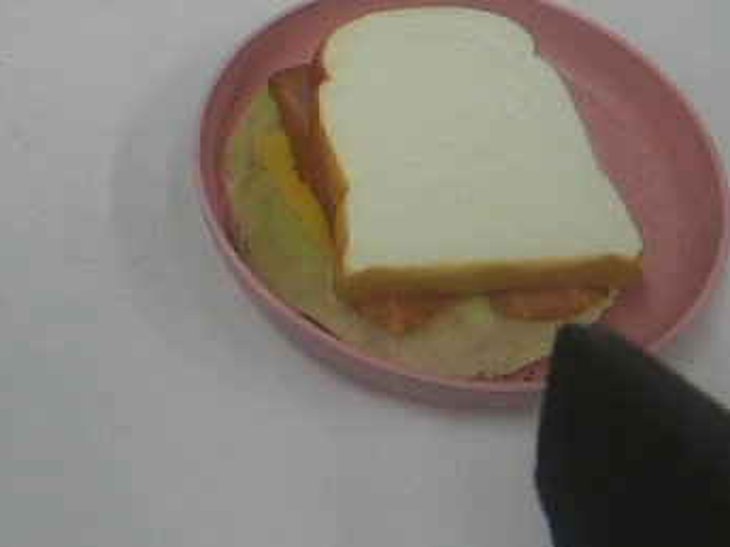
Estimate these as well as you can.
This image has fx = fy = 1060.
How deep is the round pink plate @ <660, 139> relative to the fingertips, in the gripper's pointing direction, in centimetres?
31.5
If I wanted my jaws lined up with the round pink plate @ <660, 139>, how far would I slide sideways, in centimetres? Use signs: + is right.
18.7
What distance lies between the sandwich @ <458, 160> and the tips of the gripper, in centimetres?
29.1
